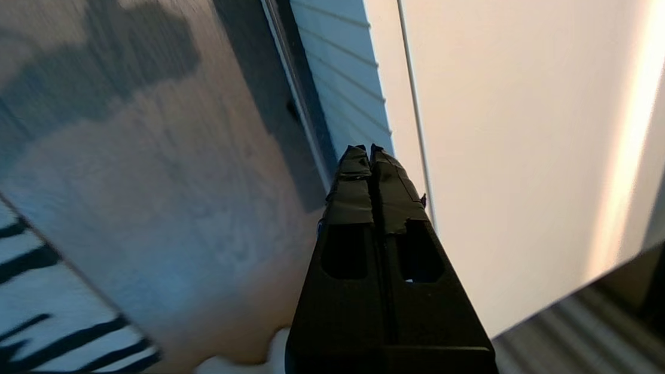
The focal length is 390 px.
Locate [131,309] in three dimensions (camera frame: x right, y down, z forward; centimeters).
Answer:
(-37.5, 22.8, 71.6)

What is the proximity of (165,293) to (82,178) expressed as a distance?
10.65 inches

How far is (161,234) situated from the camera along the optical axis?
0.673 metres

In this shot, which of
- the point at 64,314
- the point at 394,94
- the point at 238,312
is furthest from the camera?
the point at 238,312

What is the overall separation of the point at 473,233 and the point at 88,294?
66.5 centimetres

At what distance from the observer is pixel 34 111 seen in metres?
0.517

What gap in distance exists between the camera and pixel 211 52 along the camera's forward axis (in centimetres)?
56.8

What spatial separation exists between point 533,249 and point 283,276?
0.578 metres

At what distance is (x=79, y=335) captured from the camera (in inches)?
27.36

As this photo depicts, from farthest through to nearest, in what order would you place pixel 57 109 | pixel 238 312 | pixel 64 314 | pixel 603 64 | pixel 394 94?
pixel 238 312, pixel 64 314, pixel 57 109, pixel 603 64, pixel 394 94

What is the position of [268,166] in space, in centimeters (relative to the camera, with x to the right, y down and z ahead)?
(-11.4, -3.8, 69.3)

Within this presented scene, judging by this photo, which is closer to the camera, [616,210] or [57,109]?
[616,210]

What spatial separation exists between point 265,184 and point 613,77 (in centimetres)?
54.4

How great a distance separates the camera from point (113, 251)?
65.1 cm

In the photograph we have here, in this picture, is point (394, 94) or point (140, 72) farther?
point (140, 72)

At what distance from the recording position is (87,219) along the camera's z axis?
61.0 centimetres

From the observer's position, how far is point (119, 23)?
0.507 m

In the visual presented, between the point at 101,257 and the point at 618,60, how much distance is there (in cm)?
73.5

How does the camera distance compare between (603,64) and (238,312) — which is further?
(238,312)

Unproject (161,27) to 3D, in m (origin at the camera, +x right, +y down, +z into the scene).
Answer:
(-0.239, -0.222, 0.529)

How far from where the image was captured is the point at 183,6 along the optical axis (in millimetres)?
527

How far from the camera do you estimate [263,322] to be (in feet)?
2.862

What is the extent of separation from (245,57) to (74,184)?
322mm
